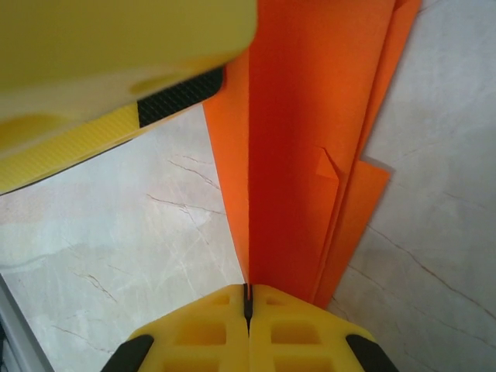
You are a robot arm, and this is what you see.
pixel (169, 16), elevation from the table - 64mm
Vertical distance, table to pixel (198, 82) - 31mm
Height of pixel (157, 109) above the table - 37mm
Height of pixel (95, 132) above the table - 47mm
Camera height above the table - 79mm
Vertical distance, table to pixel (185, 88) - 33mm
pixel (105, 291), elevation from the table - 0mm
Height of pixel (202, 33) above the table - 60mm
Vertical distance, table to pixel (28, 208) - 0mm
